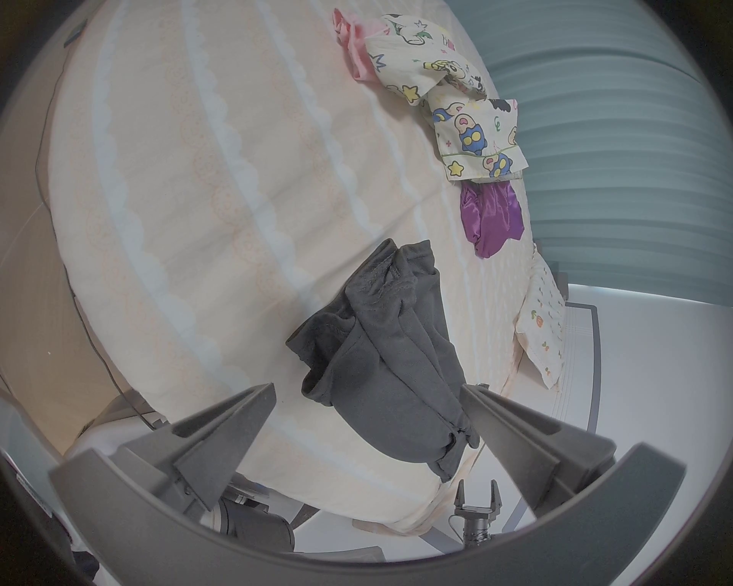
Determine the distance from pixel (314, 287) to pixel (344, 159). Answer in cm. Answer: Approximately 11.1 centimetres.
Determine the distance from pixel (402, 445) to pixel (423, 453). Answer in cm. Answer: Approximately 8.8 centimetres.
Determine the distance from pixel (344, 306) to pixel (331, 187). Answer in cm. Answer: Approximately 9.5 centimetres.
